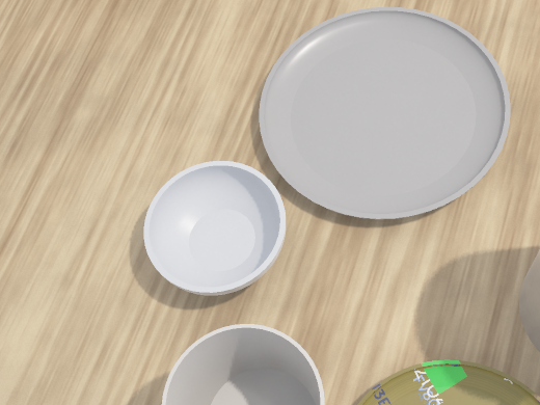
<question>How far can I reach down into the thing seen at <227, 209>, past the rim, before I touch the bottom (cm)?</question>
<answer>2.7</answer>
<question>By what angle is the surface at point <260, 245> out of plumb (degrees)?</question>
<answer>61</answer>
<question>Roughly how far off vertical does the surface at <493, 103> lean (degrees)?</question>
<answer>66</answer>
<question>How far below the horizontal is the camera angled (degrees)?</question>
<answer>63</answer>
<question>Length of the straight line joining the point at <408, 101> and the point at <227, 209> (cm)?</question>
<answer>15.8</answer>
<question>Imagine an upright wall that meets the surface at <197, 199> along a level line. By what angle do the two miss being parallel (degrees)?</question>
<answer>54</answer>
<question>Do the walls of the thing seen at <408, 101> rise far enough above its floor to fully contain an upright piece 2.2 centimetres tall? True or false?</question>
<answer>False</answer>
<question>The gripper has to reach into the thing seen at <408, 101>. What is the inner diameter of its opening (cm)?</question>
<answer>17.5</answer>
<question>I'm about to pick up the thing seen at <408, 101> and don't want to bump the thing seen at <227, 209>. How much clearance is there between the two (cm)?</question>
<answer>1.5</answer>
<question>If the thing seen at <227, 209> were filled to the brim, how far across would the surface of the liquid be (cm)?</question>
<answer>9.1</answer>
